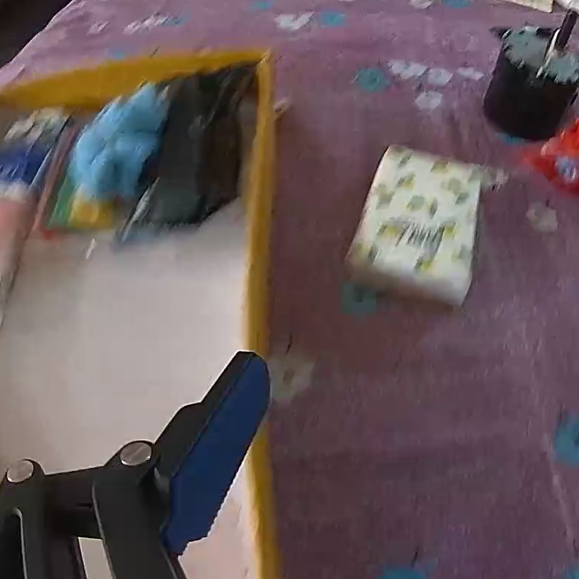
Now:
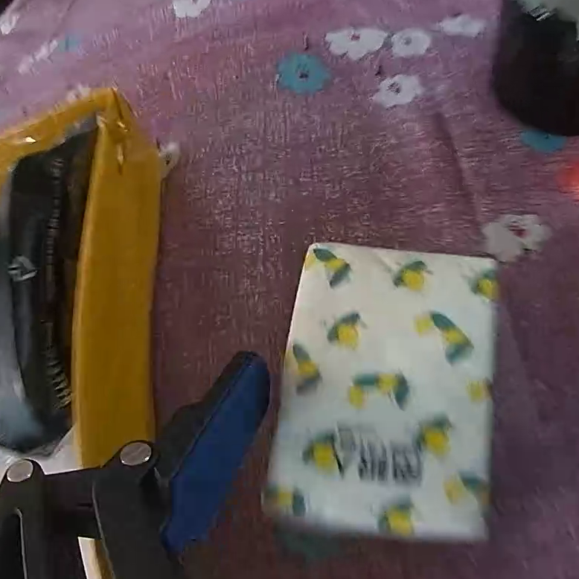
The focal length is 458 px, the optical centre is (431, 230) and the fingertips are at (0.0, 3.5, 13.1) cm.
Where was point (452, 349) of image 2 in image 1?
[459, 198]
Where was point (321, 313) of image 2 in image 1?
[395, 173]
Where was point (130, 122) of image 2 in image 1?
[274, 72]
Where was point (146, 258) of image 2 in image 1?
[272, 149]
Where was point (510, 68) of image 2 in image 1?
[497, 95]
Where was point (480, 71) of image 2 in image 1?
[478, 98]
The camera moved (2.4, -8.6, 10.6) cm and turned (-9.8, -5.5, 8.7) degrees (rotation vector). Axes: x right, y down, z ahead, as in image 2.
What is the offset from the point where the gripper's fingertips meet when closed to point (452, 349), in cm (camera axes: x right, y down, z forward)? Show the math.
Match in image 1: (459, 198)
Lens distortion: small
Without the rotation = (459, 198) rotated by (9.8, 5.5, -8.7) degrees = (493, 110)
Parallax in y = 110 − 349 = -239 px
Pixels from centre = 110 − 230 = -120 px
Depth = (focal length × move down − pixels from centre × move ahead) ÷ parallax = (458 × (-8.6) − (-120) × 10.6) ÷ (-239) = (-3938.8 − (-1272)) ÷ (-239) = -2666.8 ÷ (-239) = 11.2 cm
Right of the camera = (x − centre x) × depth ÷ focal length = (452 − 431) × 11.2 ÷ 458 = 0.5 cm
Down from the camera = (y − centre y) × depth ÷ focal length = (349 − 230) × 11.2 ÷ 458 = 2.9 cm
From the fingertips = (right, down, depth) − fingertips = (0.5, 2.9, 11.2) − (0.0, 3.5, 13.1) = (0.5, -0.6, -1.9) cm
Would closing now pinch that exact spot? yes
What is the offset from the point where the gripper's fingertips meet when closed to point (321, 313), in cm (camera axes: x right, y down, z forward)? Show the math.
Match in image 1: (395, 173)
Lens distortion: small
Without the rotation = (395, 173) rotated by (9.8, 5.5, -8.7) degrees = (424, 95)
Parallax in y = 95 − 313 = -218 px
Pixels from centre = 95 − 230 = -135 px
Depth = (focal length × move down − pixels from centre × move ahead) ÷ parallax = (458 × (-8.6) − (-135) × 10.6) ÷ (-218) = (-3938.8 − (-1431)) ÷ (-218) = -2507.8 ÷ (-218) = 11.5 cm
Right of the camera = (x − centre x) × depth ÷ focal length = (321 − 431) × 11.5 ÷ 458 = -2.8 cm
Down from the camera = (y − centre y) × depth ÷ focal length = (313 − 230) × 11.5 ÷ 458 = 2.1 cm
From the fingertips = (right, down, depth) − fingertips = (-2.8, 2.1, 11.5) − (0.0, 3.5, 13.1) = (-2.8, -1.4, -1.6) cm
Would closing now pinch that exact spot? maybe
